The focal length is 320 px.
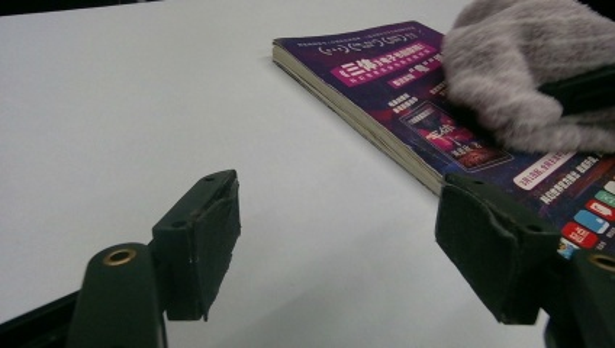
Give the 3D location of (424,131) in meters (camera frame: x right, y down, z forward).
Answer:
(0.075, -0.028, 0.202)

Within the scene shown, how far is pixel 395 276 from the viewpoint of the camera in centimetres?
13.9

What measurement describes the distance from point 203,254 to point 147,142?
138mm

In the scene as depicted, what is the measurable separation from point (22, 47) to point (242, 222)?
0.253 metres

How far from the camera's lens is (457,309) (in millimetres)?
131

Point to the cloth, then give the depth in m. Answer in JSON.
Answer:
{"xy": [530, 71], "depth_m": 0.199}

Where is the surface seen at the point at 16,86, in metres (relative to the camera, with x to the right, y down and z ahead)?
(-0.199, -0.060, 0.214)

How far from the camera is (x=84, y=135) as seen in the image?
0.608ft

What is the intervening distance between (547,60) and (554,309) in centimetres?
19.3

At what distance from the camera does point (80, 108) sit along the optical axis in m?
0.203

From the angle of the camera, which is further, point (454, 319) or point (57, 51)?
point (57, 51)

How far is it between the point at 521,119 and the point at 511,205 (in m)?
0.140

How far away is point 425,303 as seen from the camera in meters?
0.132

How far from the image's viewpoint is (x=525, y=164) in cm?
18.9

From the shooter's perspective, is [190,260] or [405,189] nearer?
[190,260]

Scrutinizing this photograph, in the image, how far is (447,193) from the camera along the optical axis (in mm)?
93

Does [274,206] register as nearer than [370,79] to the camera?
Yes

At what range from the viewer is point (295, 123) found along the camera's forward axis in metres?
0.210
